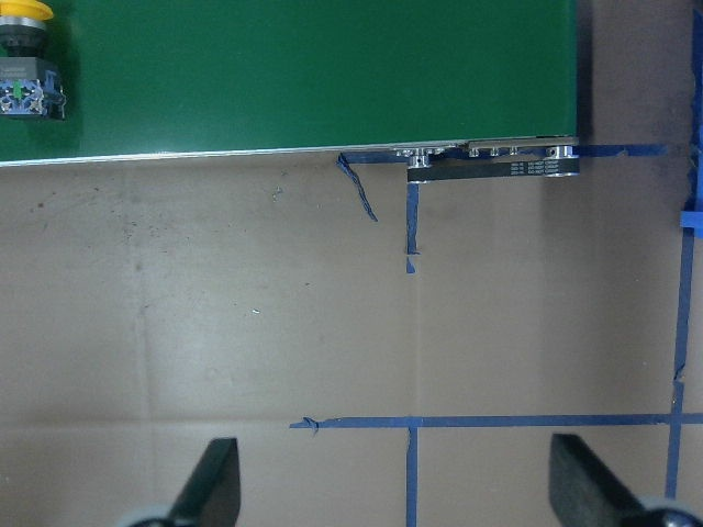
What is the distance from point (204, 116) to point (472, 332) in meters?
0.29

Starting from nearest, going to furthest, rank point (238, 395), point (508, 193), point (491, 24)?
point (491, 24) → point (508, 193) → point (238, 395)

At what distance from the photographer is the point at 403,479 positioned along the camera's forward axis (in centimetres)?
47.6

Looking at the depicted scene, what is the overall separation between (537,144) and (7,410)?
1.713 feet

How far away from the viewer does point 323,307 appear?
45.9cm

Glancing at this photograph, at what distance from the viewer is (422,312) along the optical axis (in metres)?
0.46

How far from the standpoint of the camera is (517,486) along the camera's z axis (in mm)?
473

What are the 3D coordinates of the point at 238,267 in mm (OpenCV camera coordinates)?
(-103, 3, 456)

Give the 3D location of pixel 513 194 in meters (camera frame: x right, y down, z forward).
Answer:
(0.138, -0.059, 0.441)

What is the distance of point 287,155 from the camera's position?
443 mm

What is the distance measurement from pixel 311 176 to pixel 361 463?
0.879 ft

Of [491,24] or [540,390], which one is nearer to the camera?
[491,24]

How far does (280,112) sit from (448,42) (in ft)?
0.42

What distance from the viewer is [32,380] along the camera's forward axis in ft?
1.56

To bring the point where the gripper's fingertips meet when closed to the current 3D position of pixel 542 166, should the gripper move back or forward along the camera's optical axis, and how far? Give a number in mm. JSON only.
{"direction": "forward", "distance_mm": 208}

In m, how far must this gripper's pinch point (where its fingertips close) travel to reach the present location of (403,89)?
0.28

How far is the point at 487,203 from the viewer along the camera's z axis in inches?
17.43

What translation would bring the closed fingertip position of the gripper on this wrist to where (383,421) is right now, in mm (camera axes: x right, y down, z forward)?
(16, 87, 309)

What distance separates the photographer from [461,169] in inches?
15.25

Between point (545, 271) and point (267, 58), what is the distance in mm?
289

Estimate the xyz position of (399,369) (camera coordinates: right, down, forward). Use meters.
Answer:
(0.041, 0.096, 0.463)

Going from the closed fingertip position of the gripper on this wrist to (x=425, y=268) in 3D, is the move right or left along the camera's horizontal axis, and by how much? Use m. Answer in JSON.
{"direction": "right", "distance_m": 0.052}

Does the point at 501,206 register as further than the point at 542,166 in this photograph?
Yes

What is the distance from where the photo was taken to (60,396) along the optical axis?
18.74 inches

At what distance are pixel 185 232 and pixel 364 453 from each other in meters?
0.26

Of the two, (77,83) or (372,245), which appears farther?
(372,245)

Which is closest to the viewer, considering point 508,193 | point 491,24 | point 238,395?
point 491,24
